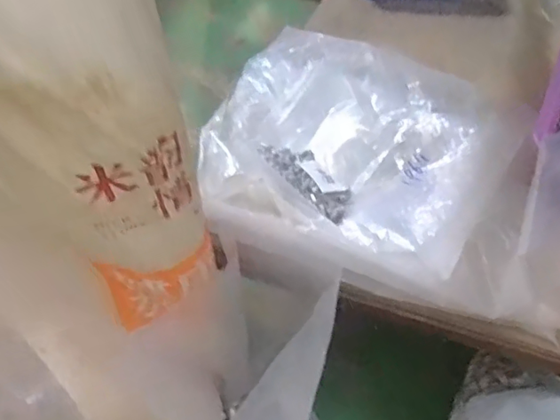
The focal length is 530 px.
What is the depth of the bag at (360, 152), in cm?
61.0
